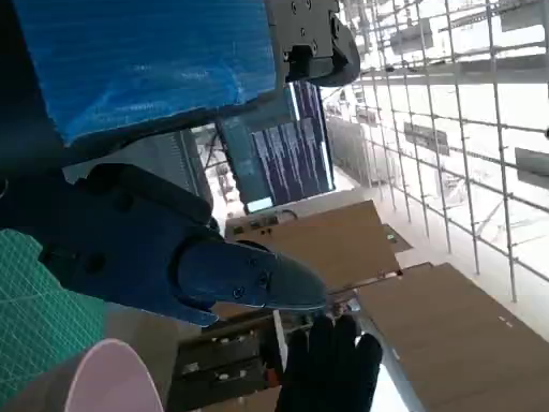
Question: Report the depth value at the spot at pixel column 260, row 392. In m, please. Reply in plain English.
Answer: I'd estimate 2.64 m.

Question: Report the depth value at the spot at pixel column 451, row 407. In m, please. Reply in plain English.
Answer: I'd estimate 2.07 m.

Question: Report the depth value at the spot at pixel column 390, row 349. In m, please. Reply in plain English.
Answer: I'd estimate 2.57 m.

Question: Report the depth value at the spot at pixel column 163, row 144. In m, please. Reply in plain English.
Answer: I'd estimate 0.99 m.

Question: Report the depth value at the spot at pixel column 476, row 1. In m, please. Reply in plain English.
Answer: I'd estimate 3.05 m.

Question: Report the depth value at the spot at pixel column 543, row 32. In m, please. Reply in plain English.
Answer: I'd estimate 2.54 m.

